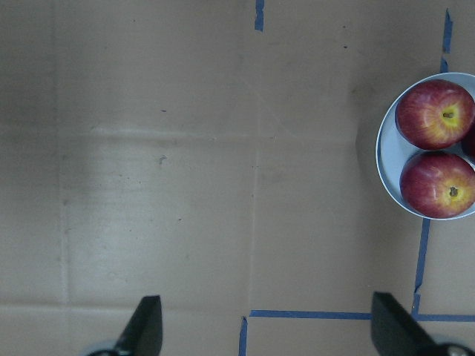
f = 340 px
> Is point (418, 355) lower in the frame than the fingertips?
Yes.
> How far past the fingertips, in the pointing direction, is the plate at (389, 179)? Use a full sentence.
The fingertips would draw level with the plate at (389, 179) after a forward move of 28.3cm.
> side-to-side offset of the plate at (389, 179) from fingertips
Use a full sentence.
I need to move sideways to line up with the plate at (389, 179), and the move is 17.6cm right.
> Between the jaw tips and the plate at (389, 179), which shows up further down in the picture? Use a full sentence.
The jaw tips are further down in the picture.
